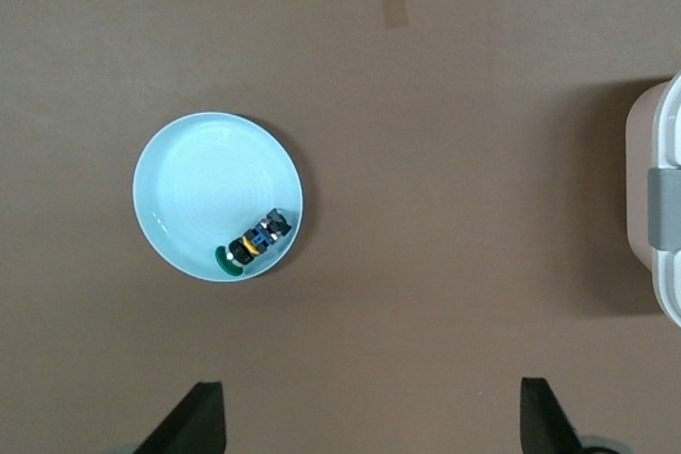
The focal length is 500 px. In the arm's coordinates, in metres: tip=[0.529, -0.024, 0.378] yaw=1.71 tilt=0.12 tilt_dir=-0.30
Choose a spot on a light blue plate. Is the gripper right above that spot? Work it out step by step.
Light blue plate: pixel (212, 173)
Spot straight below the gripper: (415, 187)
Offset right in the image: about -0.222 m
Offset up in the image: about 0.019 m
Image right, in the arm's axes = (cos(yaw), sin(yaw)) = (cos(1.71), sin(1.71)) = (-0.139, 0.990)
Image up, in the arm's axes = (-sin(yaw), cos(yaw)) = (-0.990, -0.139)
Move = offset right * image right + offset up * image up = -0.222 * (-0.139, 0.990) + 0.019 * (-0.990, -0.139) = (0.012, -0.222) m
Goal = tip + move = (0.529, -0.024) + (0.012, -0.222) = (0.541, -0.246) m
Length of the move = sqrt(0.012^2 + (-0.222)^2) = 0.222 m
Lined up (within 0.02 m)? 0.222 >= 0.02, so no
